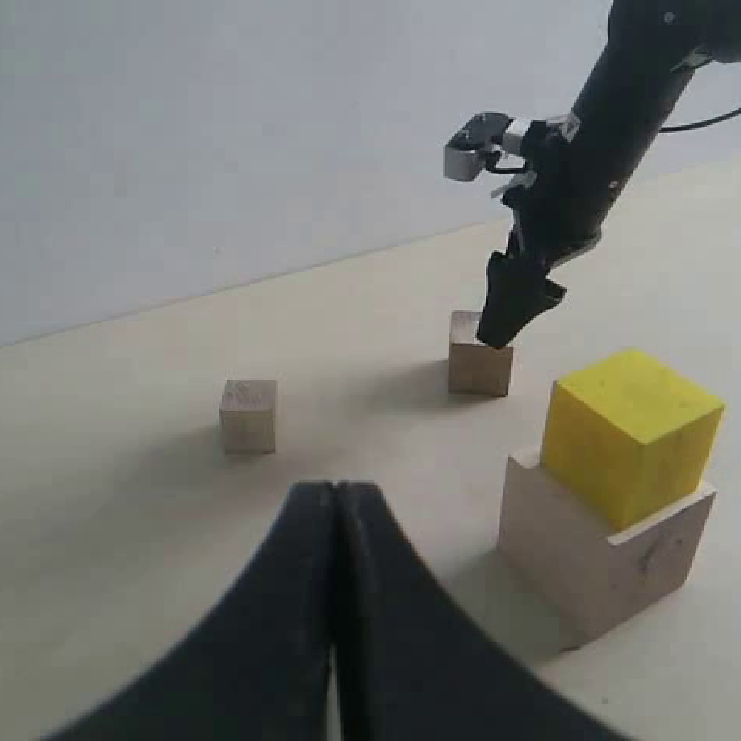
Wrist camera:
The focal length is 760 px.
teleop here, will the tiny cube located at column 249, row 408 fit between the pads at 2 centimetres open?
No.
Hey, how wide's the yellow cube located at column 630, row 425? A rough figure will do. Answer in a sentence.
It measures about 9 centimetres.
Order the yellow cube located at column 630, row 425 and the tiny cube located at column 249, row 408 by distance to the camera: which is closest? Answer in a sentence.
The yellow cube sits closer.
